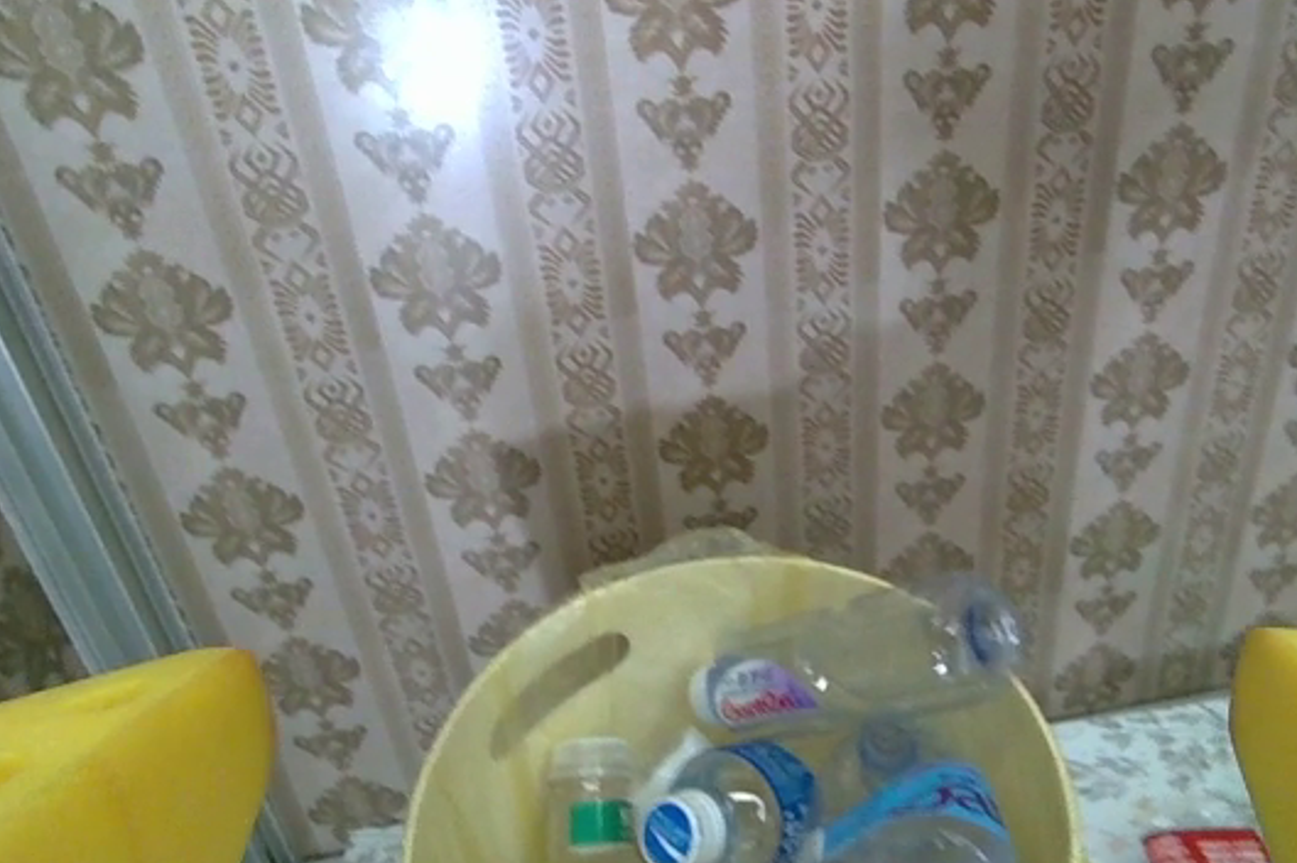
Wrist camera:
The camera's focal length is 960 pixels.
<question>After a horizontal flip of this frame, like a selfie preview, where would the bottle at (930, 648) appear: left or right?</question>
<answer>Left</answer>
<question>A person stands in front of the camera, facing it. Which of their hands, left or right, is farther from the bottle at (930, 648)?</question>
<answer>Right</answer>
